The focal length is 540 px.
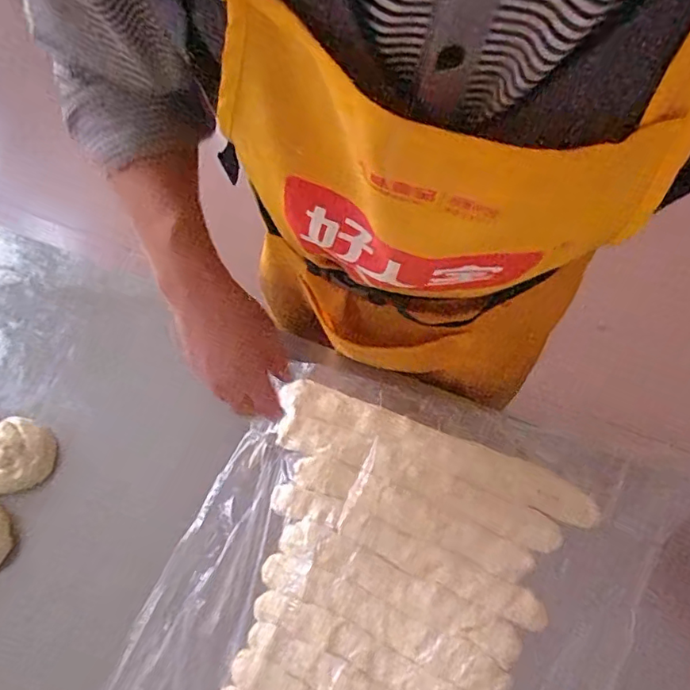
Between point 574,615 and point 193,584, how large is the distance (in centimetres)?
38.4

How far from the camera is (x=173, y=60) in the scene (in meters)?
0.37

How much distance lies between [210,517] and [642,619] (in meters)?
0.45

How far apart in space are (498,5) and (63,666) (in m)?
0.87

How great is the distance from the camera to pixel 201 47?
1.203 ft

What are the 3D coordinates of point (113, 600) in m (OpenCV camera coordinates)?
(-0.344, 0.382, 0.765)

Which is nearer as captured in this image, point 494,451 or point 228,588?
point 228,588

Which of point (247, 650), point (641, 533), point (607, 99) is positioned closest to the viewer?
point (607, 99)

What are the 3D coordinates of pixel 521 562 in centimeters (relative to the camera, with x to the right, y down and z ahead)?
(17.8, 22.2, 52.7)

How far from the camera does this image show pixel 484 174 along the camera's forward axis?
26.0cm

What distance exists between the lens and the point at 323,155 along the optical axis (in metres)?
0.29

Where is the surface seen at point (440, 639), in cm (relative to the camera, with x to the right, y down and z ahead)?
(9.1, 28.3, 49.1)

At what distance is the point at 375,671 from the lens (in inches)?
18.99

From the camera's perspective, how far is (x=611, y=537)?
545 mm

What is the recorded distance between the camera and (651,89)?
22.7 centimetres

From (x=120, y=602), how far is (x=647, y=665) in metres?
0.69

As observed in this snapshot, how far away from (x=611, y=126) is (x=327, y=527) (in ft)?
1.42

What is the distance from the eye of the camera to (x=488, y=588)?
0.51 meters

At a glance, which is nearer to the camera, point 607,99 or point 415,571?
point 607,99

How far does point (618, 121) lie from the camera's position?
0.24 metres

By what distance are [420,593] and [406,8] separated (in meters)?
0.48

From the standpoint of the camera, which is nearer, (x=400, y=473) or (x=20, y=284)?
(x=400, y=473)

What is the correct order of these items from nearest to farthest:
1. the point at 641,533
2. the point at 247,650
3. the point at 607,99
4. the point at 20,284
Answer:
the point at 607,99 < the point at 247,650 < the point at 641,533 < the point at 20,284
